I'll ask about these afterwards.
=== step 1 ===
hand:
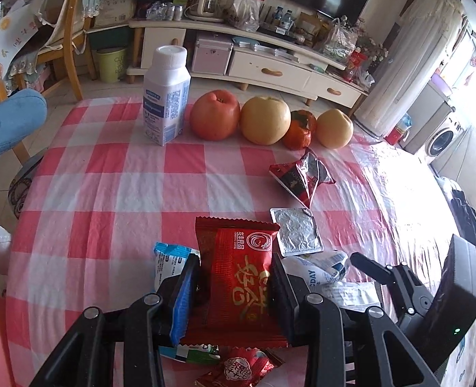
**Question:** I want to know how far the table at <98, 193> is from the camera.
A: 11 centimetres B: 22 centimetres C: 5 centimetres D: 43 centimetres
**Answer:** B

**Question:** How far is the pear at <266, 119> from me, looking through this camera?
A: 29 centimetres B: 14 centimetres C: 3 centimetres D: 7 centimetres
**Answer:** A

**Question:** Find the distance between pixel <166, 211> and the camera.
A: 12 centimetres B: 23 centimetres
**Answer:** B

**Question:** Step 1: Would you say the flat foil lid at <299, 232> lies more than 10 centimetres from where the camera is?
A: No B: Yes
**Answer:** B

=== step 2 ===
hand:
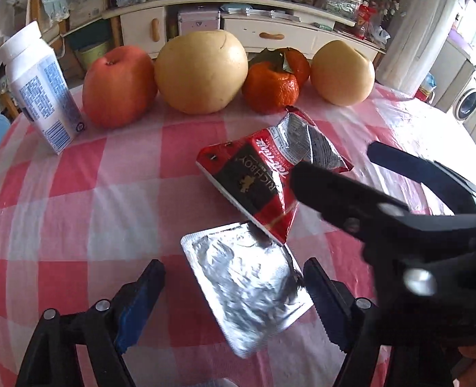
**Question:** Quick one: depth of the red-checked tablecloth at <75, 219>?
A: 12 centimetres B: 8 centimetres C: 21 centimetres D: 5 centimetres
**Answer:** A

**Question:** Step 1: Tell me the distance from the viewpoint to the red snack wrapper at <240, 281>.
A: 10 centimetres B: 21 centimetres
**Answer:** A

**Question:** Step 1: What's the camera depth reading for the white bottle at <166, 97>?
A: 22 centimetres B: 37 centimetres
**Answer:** A

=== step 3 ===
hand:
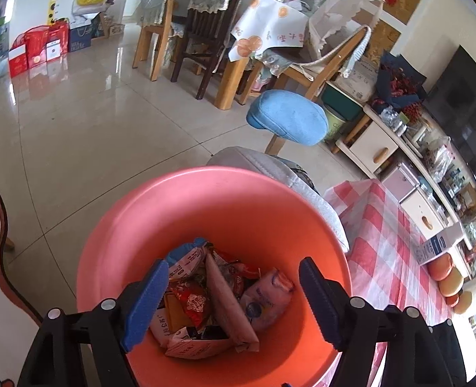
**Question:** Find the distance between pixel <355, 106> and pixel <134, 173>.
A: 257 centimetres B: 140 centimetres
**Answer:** B

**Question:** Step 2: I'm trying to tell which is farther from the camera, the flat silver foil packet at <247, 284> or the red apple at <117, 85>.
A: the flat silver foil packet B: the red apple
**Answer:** B

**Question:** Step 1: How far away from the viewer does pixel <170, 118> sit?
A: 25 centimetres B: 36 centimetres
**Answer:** A

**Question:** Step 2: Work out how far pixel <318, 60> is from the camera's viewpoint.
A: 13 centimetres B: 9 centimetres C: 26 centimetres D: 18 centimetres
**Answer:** D

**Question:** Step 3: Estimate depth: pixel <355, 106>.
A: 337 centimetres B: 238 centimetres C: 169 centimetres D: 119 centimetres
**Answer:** D

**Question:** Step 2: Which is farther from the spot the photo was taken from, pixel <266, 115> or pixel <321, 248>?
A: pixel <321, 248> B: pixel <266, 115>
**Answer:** B

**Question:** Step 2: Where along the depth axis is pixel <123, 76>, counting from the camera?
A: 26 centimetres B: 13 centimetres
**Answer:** B

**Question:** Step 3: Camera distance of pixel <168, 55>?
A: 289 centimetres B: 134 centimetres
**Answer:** B

